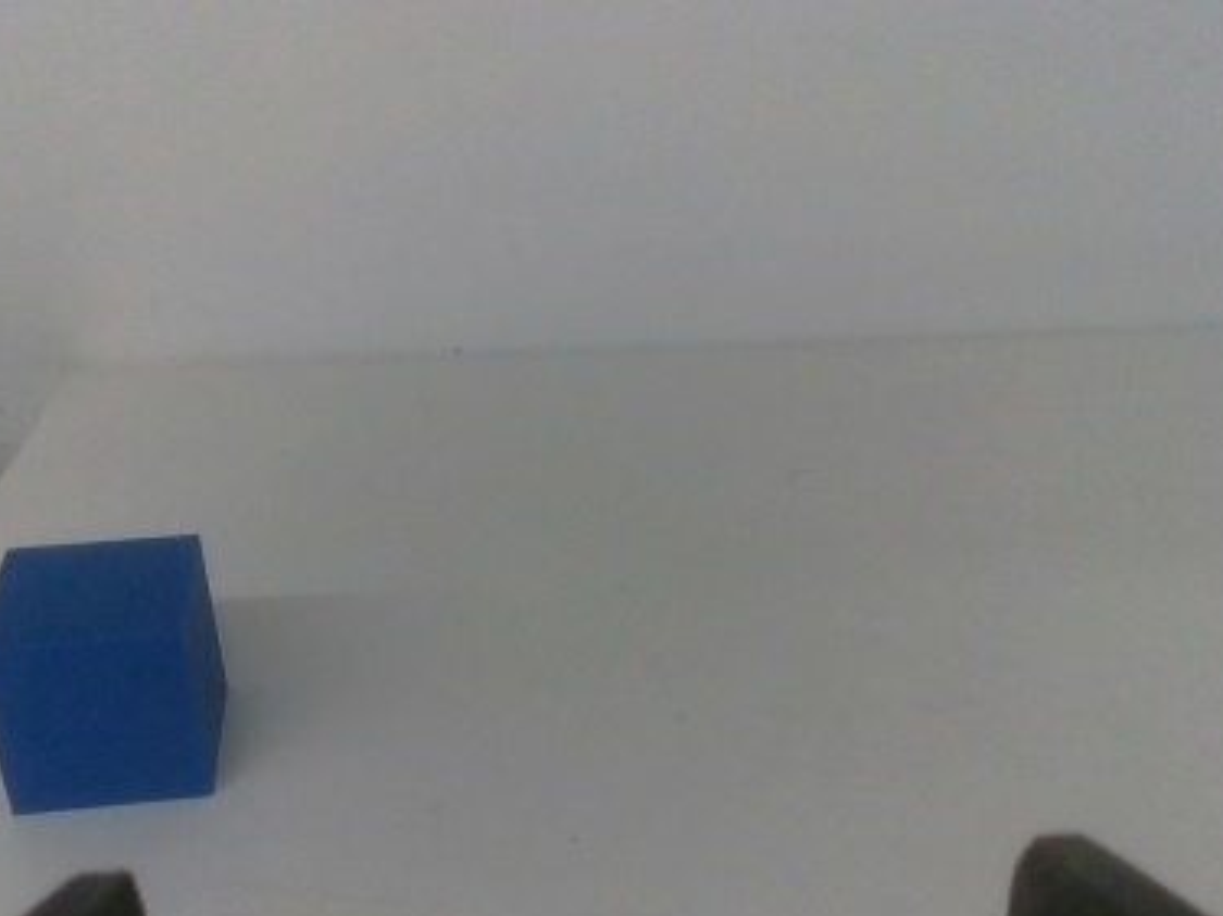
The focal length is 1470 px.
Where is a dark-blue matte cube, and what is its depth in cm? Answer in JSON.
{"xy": [96, 650], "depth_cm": 36.1}
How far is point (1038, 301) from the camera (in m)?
0.618
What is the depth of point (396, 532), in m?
0.507
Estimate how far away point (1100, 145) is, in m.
0.585
